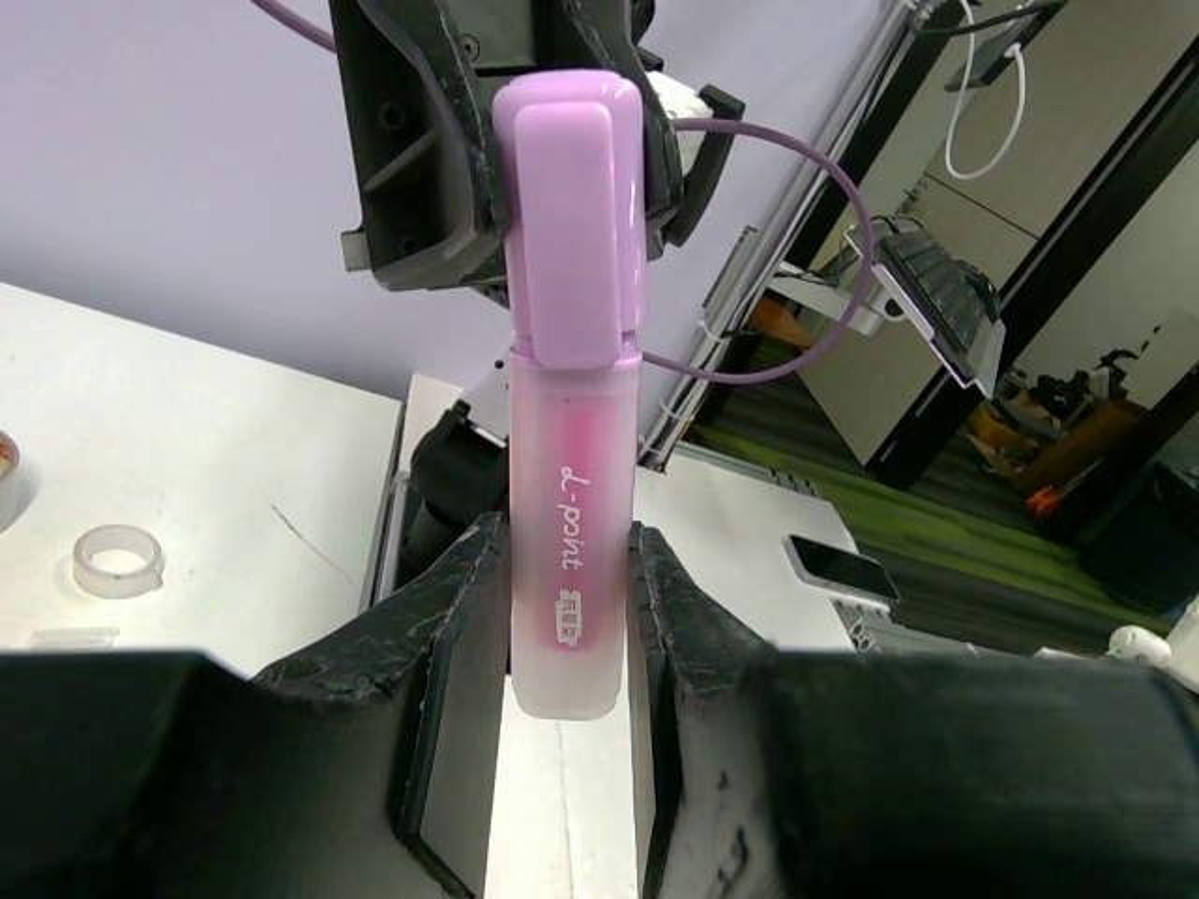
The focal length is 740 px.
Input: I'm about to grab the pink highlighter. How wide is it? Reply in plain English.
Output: 2.3 centimeters or so.
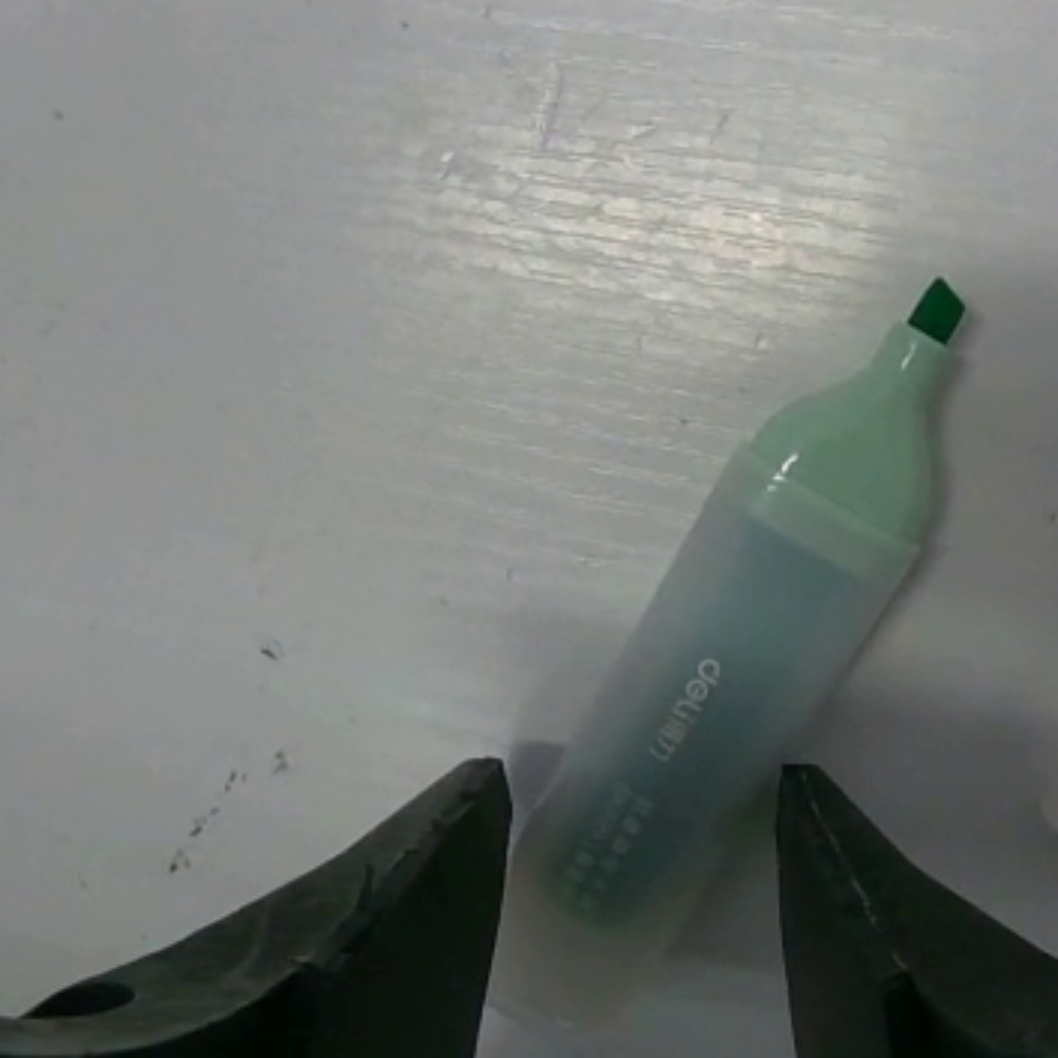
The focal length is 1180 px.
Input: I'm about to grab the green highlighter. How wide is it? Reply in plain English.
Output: 2.4 centimeters or so.
